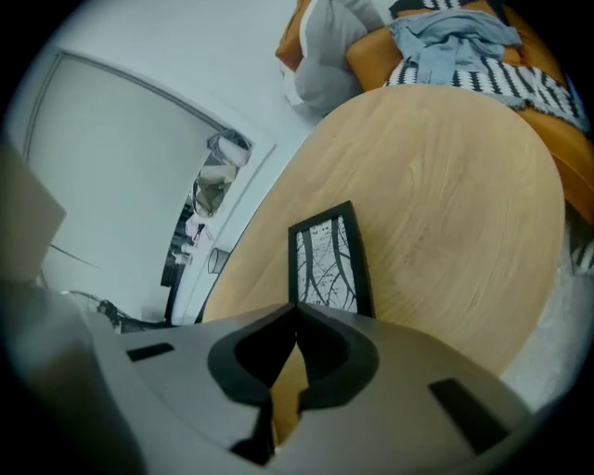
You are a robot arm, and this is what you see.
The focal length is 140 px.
viewer distance to point (263, 236) (cm)	29.9
closer to camera (point (234, 117) vs point (287, 286))	point (287, 286)
d_depth(point (180, 138), point (406, 126)) (cm)	60.6
